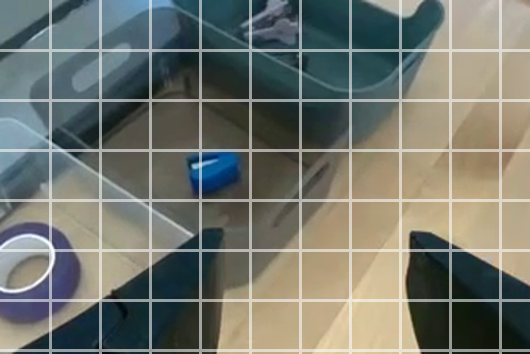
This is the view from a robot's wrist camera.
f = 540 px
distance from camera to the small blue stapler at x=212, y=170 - 40 centimeters.
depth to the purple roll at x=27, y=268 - 37 centimeters.
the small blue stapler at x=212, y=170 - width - 4 centimeters.
